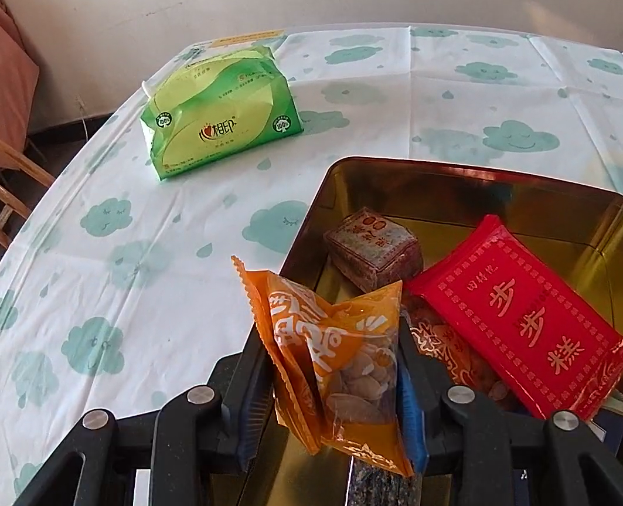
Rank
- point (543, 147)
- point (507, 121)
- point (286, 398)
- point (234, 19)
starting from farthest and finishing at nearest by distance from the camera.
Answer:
point (234, 19)
point (507, 121)
point (543, 147)
point (286, 398)

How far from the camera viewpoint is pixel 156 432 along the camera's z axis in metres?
0.06

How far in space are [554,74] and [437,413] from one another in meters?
0.40

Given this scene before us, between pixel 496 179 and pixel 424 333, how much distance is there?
0.09 metres

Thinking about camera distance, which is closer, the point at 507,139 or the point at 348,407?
the point at 348,407

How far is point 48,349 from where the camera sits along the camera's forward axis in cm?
21.9

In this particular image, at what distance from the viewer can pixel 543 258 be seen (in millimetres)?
185

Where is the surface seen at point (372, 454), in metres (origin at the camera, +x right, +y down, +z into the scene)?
(0.016, 0.056, 0.087)

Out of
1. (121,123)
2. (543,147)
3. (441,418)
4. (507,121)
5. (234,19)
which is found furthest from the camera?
(234,19)

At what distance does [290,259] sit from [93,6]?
1729 millimetres

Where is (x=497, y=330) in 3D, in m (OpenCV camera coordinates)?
(0.078, 0.034, 0.137)

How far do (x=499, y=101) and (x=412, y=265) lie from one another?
22.2cm

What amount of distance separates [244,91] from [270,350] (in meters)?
0.23

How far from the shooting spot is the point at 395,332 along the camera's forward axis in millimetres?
96

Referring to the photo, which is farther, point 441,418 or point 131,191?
point 131,191

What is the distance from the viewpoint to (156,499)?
4.7cm

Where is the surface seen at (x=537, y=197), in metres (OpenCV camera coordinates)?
(0.122, -0.029, 0.166)

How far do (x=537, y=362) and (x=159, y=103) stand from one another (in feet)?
1.07

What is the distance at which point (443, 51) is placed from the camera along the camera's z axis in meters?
0.35

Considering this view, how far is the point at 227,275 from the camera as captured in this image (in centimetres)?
22.6

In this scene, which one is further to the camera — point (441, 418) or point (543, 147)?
point (543, 147)

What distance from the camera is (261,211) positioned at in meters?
0.25

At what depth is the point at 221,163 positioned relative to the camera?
29.6 centimetres
